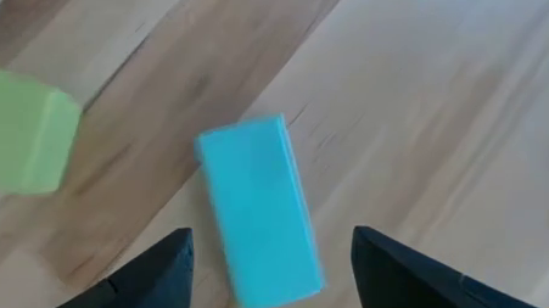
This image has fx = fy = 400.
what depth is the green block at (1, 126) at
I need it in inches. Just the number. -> 4.1
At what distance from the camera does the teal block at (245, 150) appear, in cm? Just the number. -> 12.9
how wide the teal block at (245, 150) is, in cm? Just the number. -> 3.0
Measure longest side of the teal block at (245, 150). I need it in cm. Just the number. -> 6.1
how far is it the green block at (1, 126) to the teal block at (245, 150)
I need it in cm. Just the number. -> 7.0
